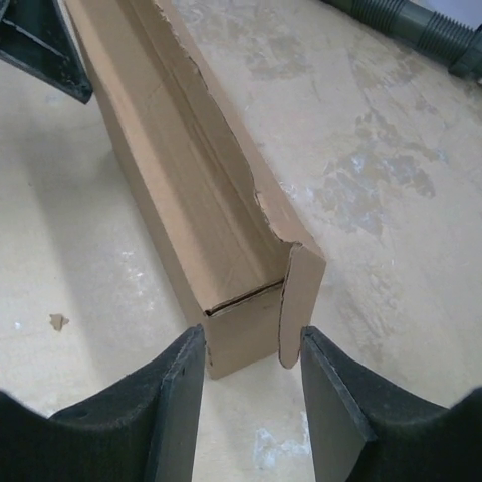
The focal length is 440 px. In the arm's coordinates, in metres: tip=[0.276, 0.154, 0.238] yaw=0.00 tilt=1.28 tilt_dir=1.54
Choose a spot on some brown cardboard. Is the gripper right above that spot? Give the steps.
Brown cardboard: at (240, 255)
Going straight down, the gripper lands at: (223, 405)
Gap right in the image ≈ -0.001 m
Gap up in the image ≈ 0.048 m
Image right, in the arm's axes = (cos(yaw), sin(yaw)) = (cos(0.00), sin(0.00)) = (1.000, 0.000)
Image up, in the arm's axes = (-sin(yaw), cos(yaw)) = (0.000, 1.000)
Move = gap right * image right + gap up * image up = -0.001 * (1.000, 0.000) + 0.048 * (0.000, 1.000) = (-0.001, 0.048) m
Goal = tip + move = (0.276, 0.154) + (-0.001, 0.048) = (0.275, 0.202) m
Length of the move = sqrt((-0.001)^2 + 0.048^2) = 0.048 m
Lined up (within 0.02 m)? 0.048 >= 0.02, so no
